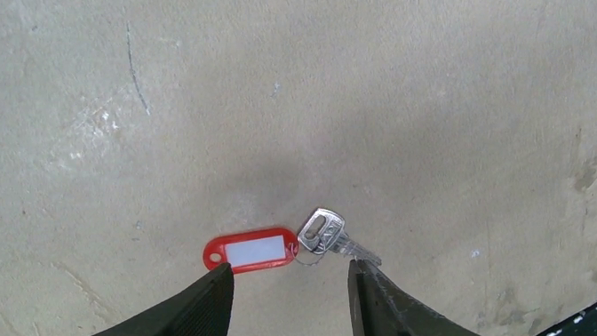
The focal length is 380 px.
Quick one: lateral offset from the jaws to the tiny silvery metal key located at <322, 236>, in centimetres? 1.1 centimetres to the right
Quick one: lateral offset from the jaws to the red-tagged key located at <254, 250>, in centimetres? 2.4 centimetres to the left
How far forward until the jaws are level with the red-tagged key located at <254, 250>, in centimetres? 3.2 centimetres
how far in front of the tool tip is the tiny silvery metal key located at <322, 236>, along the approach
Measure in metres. 0.041 metres
